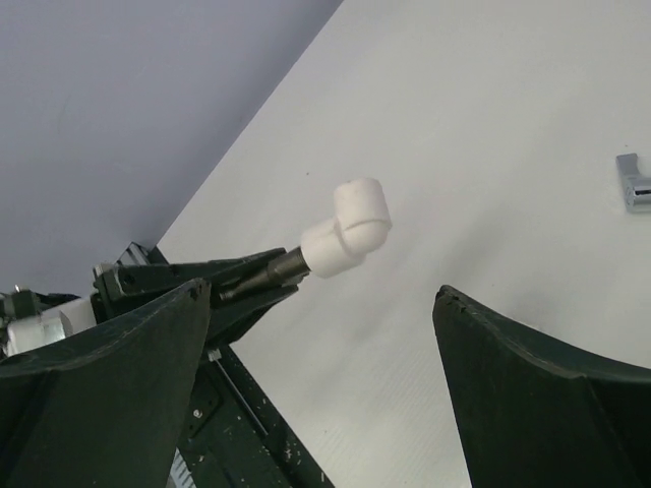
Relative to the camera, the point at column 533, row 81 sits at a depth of 46.0 centimetres.
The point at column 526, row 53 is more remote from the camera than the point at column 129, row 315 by 37.4 centimetres.
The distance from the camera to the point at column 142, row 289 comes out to 26.3 centimetres.
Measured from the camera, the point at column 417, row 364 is 40.2 centimetres away.
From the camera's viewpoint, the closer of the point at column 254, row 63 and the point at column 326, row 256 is the point at column 326, row 256.
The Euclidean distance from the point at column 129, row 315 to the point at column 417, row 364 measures 34.4 centimetres.
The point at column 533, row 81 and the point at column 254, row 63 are 49.6 centimetres apart.
